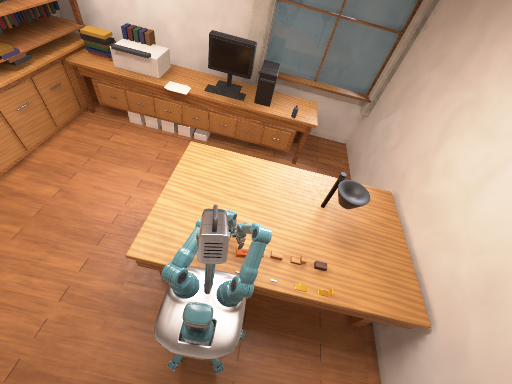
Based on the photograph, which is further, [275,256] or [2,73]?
[2,73]

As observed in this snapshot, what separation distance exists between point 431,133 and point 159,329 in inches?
109.07

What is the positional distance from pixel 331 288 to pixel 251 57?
2.832m

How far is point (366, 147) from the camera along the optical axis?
3.636 meters

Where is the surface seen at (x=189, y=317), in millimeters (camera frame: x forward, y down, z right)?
(1077, 564, -299)

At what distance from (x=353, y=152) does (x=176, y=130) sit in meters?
2.970

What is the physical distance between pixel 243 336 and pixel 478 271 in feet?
5.734

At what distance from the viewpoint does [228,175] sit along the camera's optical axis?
7.796 ft

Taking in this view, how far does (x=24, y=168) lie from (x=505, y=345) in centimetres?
461.4

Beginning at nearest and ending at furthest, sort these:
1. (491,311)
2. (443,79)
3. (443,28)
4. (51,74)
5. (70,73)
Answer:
(491,311) < (443,79) < (443,28) < (51,74) < (70,73)

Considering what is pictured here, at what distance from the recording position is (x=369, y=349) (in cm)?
232.3

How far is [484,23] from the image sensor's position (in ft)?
6.584

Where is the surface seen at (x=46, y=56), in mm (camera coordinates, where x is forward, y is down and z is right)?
(2952, -1668, -2579)

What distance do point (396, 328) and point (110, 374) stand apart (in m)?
2.412

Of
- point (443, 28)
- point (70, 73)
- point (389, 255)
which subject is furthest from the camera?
point (70, 73)

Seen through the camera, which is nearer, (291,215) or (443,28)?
(291,215)

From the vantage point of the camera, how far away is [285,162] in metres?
3.875

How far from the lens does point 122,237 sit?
8.475 ft

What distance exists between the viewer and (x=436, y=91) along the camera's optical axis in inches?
94.04

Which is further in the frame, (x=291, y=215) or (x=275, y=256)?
(x=291, y=215)

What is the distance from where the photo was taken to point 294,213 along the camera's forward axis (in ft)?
7.288

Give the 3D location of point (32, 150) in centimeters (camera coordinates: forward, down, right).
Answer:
(306.5, -53.0, -285.7)

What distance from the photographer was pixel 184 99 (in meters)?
3.358
